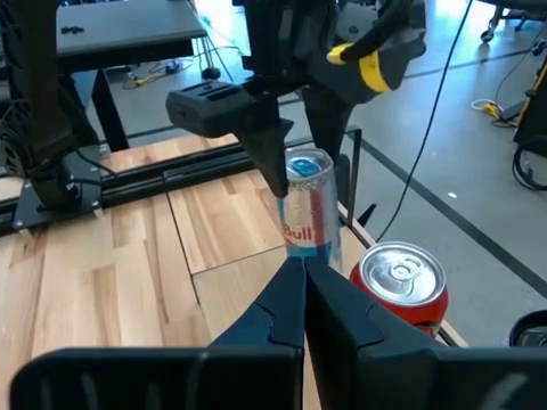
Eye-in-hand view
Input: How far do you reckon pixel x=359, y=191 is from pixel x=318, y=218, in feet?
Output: Roughly 5.7 ft in a straight line.
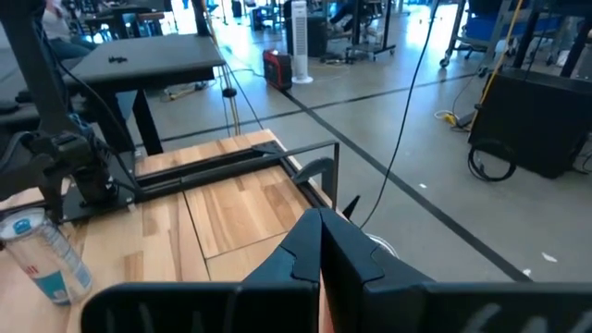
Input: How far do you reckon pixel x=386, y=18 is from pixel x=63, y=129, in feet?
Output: Roughly 16.1 ft in a straight line.
